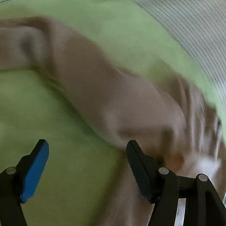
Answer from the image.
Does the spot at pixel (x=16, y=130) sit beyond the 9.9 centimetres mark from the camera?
yes

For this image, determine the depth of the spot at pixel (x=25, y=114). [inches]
5.5 inches

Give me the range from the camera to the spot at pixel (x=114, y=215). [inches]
5.8 inches

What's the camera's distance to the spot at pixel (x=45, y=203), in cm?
12.1 centimetres

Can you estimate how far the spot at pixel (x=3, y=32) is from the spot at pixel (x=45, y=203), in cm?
20.6 centimetres

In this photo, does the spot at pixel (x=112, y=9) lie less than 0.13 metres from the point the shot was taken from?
no

